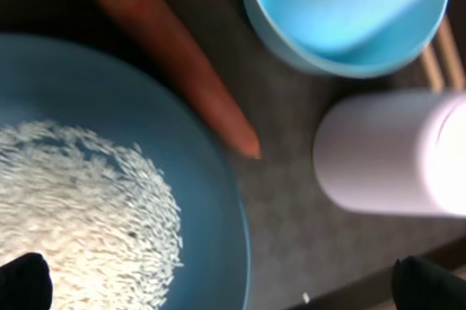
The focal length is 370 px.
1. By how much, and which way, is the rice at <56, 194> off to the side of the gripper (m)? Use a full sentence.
Measured left/right from the fingertips, the rice at <56, 194> sits 0.088 m left.
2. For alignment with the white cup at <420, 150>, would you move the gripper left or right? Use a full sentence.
Compared with the jaws, the white cup at <420, 150> is off to the right.
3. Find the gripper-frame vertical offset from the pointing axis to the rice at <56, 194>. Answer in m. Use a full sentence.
For the arm to point straight at the rice at <56, 194>, its up/down shift in the gripper's frame is 0.037 m down.
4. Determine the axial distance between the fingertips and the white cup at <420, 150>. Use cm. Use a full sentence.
For the fingertips to be even with the white cup at <420, 150>, the arm must advance 6.9 cm.
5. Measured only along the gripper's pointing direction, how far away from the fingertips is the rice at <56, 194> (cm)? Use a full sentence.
Along where the gripper points, the separation between its tips and the rice at <56, 194> is 9.4 cm.
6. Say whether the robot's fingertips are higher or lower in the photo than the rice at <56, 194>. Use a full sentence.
In the photo, the robot's fingertips appear lower than the rice at <56, 194>.
